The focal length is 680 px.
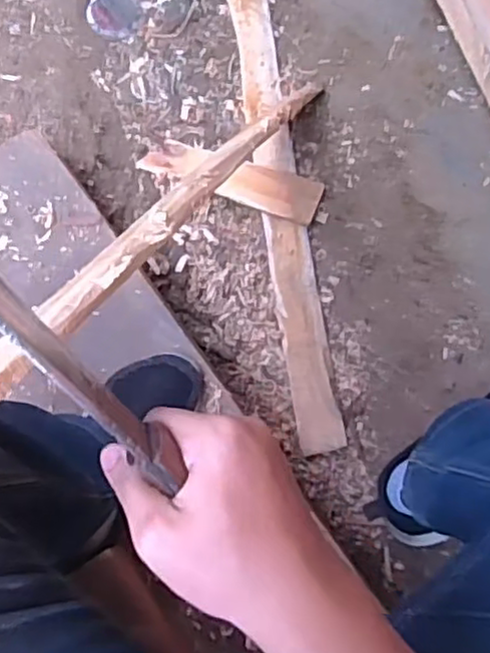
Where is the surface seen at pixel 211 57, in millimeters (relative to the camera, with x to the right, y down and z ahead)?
(-49, -406, 994)

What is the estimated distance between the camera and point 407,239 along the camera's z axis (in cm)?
89.1

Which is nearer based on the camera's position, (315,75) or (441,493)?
(441,493)

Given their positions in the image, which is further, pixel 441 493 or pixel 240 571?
pixel 441 493

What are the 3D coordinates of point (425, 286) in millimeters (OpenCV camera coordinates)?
(227, -53, 886)

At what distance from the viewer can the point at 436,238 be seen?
2.877ft

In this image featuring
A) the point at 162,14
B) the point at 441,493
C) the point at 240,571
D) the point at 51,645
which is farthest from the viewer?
the point at 162,14

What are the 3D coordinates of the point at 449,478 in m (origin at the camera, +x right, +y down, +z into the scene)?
(0.180, 0.133, 0.642)

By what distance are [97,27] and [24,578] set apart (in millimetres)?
822

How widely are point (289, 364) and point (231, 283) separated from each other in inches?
5.30

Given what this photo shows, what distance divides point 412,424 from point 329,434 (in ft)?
0.350

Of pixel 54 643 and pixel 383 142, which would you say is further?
pixel 383 142

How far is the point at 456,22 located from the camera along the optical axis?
77.2 centimetres

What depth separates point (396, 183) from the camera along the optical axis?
35.15 inches

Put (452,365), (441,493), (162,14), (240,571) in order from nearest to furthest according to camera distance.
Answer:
(240,571) < (441,493) < (452,365) < (162,14)

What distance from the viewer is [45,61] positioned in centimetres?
92.5

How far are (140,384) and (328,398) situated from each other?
0.307 metres

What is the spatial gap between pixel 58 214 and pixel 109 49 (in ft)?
1.122

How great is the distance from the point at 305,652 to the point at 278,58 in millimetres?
831

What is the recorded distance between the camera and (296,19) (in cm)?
94.6

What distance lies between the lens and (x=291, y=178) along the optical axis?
934 mm

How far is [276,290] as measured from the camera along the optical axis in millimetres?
942

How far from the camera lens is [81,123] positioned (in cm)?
91.6
